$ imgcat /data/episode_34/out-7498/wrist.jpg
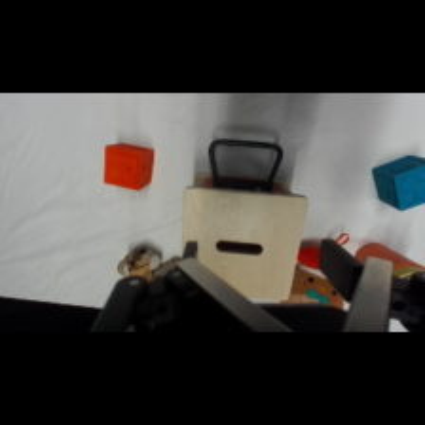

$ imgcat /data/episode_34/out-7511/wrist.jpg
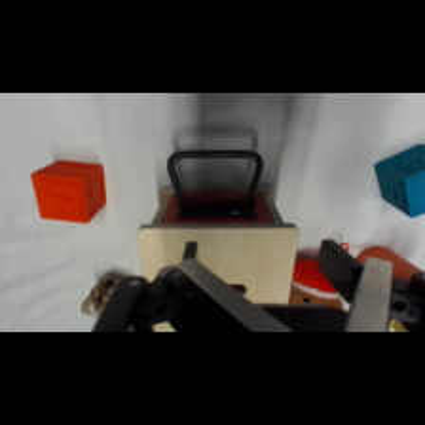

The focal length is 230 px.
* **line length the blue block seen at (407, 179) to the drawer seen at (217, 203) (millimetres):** 214
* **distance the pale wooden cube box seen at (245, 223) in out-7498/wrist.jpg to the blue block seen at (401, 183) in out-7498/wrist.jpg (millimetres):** 233
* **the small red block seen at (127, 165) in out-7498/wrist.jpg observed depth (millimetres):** 342
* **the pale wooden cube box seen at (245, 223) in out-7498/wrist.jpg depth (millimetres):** 296
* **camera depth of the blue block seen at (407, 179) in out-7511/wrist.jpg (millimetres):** 256
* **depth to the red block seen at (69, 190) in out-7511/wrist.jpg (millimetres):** 262
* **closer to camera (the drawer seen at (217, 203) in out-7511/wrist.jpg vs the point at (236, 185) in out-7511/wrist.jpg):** drawer seen at (217, 203) in out-7511/wrist.jpg
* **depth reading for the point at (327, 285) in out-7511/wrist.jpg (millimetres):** 323
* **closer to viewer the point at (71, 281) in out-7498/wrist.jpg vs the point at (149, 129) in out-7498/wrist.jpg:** point at (149, 129) in out-7498/wrist.jpg
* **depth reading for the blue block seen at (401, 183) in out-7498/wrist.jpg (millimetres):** 325
